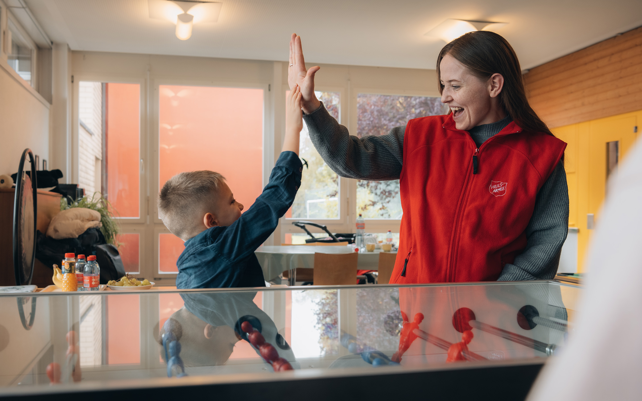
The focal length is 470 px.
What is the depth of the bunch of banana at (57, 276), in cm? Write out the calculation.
Edge pixels: (57, 264), (56, 286)
Real size ≈ 10.0 cm
Apparent size = √((57 - 56)² + (286 - 264)²) = 22 px
Depth = focal length × real size / apparent size = 470 × 10.0 / 22 = 213.6 cm
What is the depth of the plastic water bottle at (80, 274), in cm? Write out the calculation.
Edge pixels: (82, 254), (77, 290)
Real size ≈ 18.9 cm
Apparent size = √((82 - 77)² + (290 - 254)²) = 36 px
Depth = focal length × real size / apparent size = 470 × 18.9 / 36 = 246.8 cm
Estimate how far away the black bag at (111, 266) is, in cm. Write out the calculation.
Edge pixels: (106, 243), (113, 279)
Real size ≈ 33.8 cm
Apparent size = √((113 - 106)² + (279 - 243)²) = 37 px
Depth = focal length × real size / apparent size = 470 × 33.8 / 37 = 429.4 cm
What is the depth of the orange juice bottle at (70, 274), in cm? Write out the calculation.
Edge pixels: (68, 252), (69, 291)
Real size ≈ 16.4 cm
Apparent size = √((69 - 68)² + (291 - 252)²) = 39 px
Depth = focal length × real size / apparent size = 470 × 16.4 / 39 = 197.6 cm
